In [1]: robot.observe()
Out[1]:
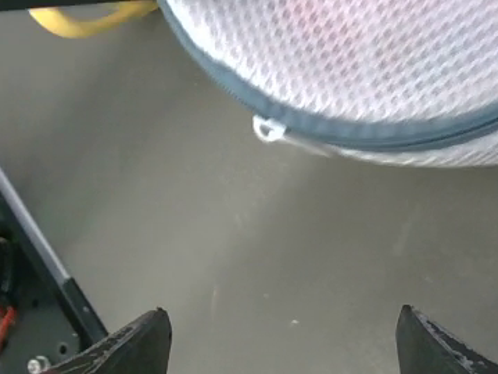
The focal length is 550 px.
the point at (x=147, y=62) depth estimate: 36 cm.
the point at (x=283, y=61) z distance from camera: 16 cm.
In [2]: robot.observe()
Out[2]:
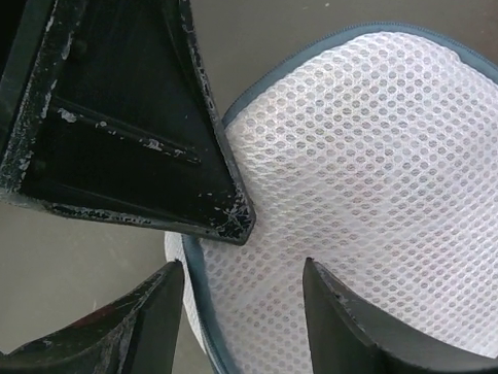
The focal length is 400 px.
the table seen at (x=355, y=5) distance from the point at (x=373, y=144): 24 cm.
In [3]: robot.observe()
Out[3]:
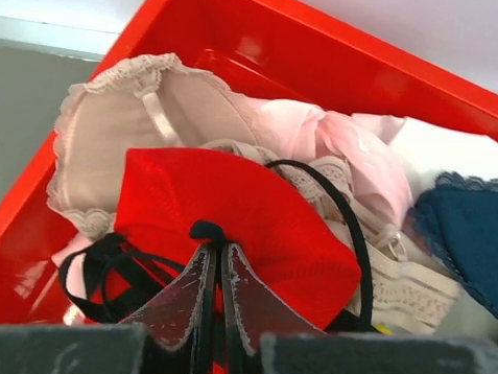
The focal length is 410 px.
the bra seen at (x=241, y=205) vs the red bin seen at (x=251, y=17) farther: The red bin.
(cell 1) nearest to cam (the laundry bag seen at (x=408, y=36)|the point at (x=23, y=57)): The laundry bag seen at (x=408, y=36).
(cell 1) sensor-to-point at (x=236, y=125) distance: 31 cm.
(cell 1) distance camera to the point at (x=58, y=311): 35 cm.
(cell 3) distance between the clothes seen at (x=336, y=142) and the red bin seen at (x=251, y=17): 10 cm.
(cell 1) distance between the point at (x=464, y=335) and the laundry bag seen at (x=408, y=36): 14 cm.
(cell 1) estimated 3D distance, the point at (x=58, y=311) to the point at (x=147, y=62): 17 cm.
